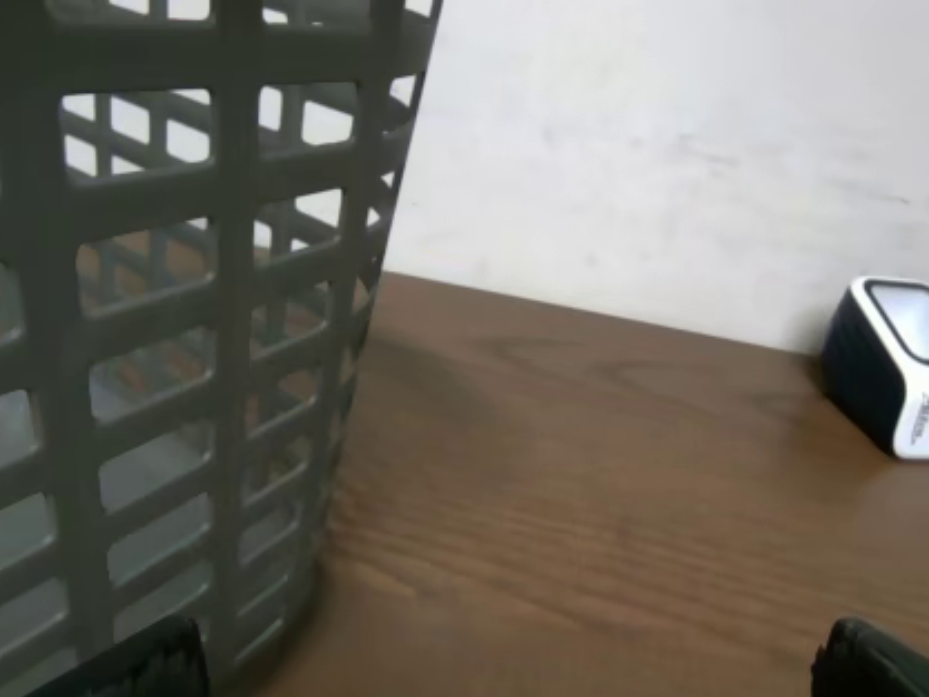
the grey slotted basket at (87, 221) left/right from fingers (metres)	left 0.063
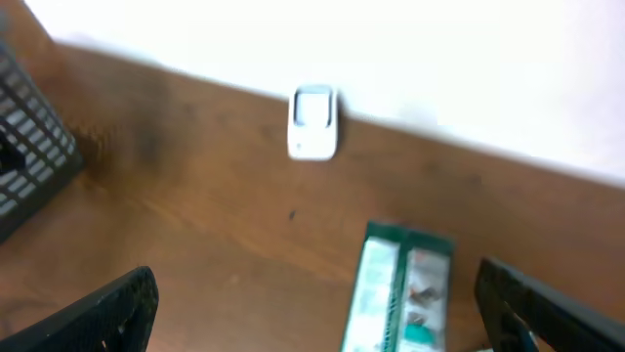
the green packet left/right from fingers (metres)	right 0.124
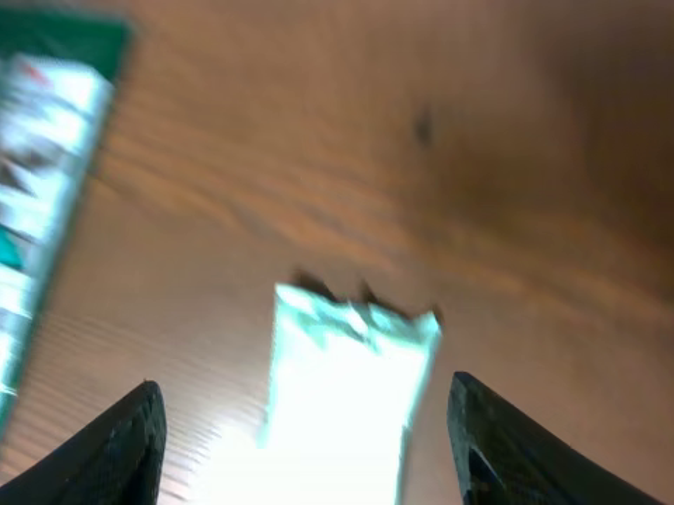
the green packet at (2, 131) left/right from fingers (metres)	left 0.189
